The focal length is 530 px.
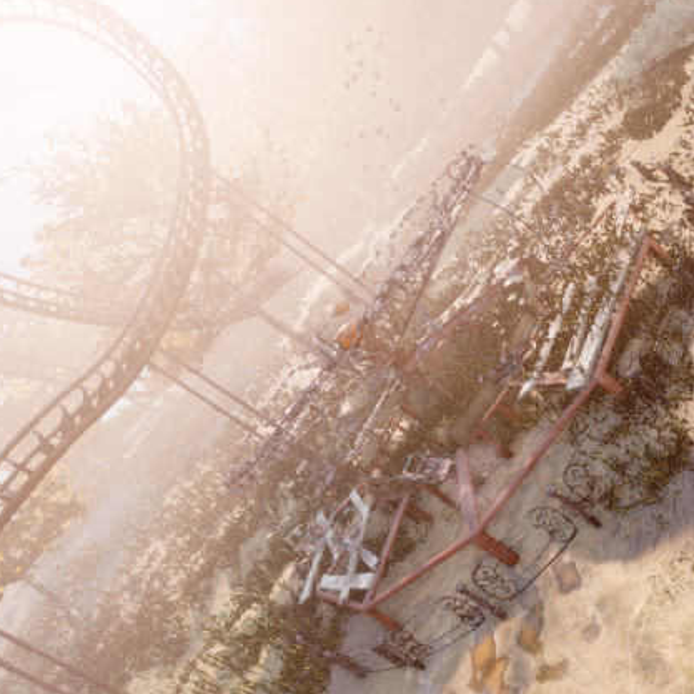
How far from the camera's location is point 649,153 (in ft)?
44.8

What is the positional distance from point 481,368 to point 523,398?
12.0 feet

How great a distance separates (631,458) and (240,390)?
50.8m

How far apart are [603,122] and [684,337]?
14.4 metres

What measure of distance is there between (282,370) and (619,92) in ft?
109

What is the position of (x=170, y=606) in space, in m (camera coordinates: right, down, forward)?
(-9.33, 14.00, 28.61)

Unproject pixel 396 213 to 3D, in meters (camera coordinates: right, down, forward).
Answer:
(5.34, -13.39, 55.01)

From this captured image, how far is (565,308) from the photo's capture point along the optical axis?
10.4 metres

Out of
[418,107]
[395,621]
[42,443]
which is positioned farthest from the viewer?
[418,107]

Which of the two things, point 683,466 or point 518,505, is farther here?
point 518,505

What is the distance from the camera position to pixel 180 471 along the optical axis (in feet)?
153

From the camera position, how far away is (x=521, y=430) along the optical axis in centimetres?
1140

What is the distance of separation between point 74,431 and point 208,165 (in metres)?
12.5

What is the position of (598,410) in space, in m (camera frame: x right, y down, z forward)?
(3.90, 0.99, 7.88)

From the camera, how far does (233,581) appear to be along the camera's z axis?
2421 centimetres

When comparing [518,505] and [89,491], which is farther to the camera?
[89,491]

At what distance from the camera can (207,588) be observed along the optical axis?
25.6m

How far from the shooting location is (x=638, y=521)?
21.3ft

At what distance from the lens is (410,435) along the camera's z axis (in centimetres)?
1676

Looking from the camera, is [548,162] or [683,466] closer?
[683,466]

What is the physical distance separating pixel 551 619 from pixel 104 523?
187 feet

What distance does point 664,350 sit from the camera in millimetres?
7421

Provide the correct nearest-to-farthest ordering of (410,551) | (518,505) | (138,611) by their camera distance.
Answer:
(518,505)
(410,551)
(138,611)
